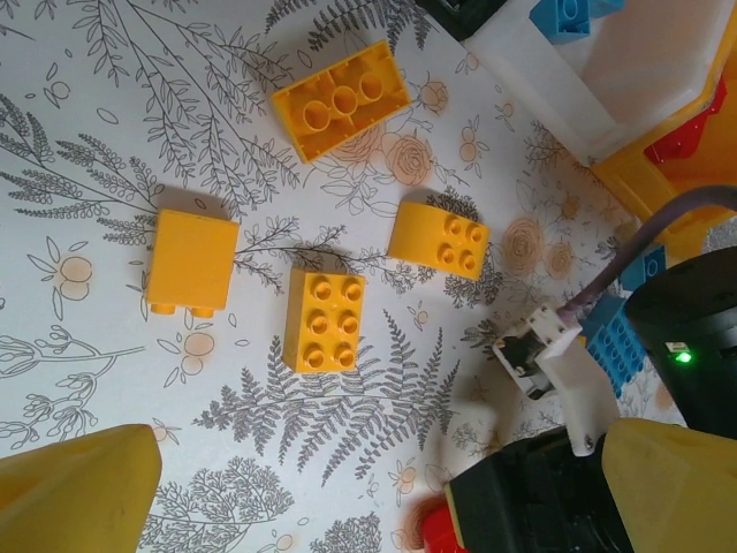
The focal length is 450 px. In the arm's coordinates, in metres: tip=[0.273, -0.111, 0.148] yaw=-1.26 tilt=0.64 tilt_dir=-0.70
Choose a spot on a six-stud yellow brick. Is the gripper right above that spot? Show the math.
Six-stud yellow brick: pixel (326, 302)
Where the gripper would land: (223, 323)
Gap right in the picture ~ 0.044 m
Gap up in the picture ~ 0.008 m
Picture right, in the arm's axes = (cos(yaw), sin(yaw)) = (cos(-1.26), sin(-1.26)) = (0.306, -0.952)
Picture up, in the arm's axes = (-sin(yaw), cos(yaw)) = (0.952, 0.306)
Move = gap right * picture right + gap up * picture up = 0.044 * (0.306, -0.952) + 0.008 * (0.952, 0.306) = (0.021, -0.039) m
Goal = tip + move = (0.273, -0.111) + (0.021, -0.039) = (0.294, -0.150) m
Distance to move = sqrt(0.021**2 + (-0.039)**2) = 0.044 m
Lined up (within 0.02 m)? 0.044 >= 0.02, so no
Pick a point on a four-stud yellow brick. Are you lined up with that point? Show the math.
Four-stud yellow brick: pixel (431, 236)
Where the gripper would land: (223, 323)
Gap right in the picture ~ 0.106 m
Gap up in the picture ~ 0.038 m
Picture right, in the arm's axes = (cos(yaw), sin(yaw)) = (cos(-1.26), sin(-1.26)) = (0.306, -0.952)
Picture up, in the arm's axes = (-sin(yaw), cos(yaw)) = (0.952, 0.306)
Move = gap right * picture right + gap up * picture up = 0.106 * (0.306, -0.952) + 0.038 * (0.952, 0.306) = (0.069, -0.089) m
Goal = tip + move = (0.273, -0.111) + (0.069, -0.089) = (0.342, -0.200) m
Distance to move = sqrt(0.069**2 + (-0.089)**2) = 0.113 m
Lined up (within 0.02 m)? 0.113 >= 0.02, so no
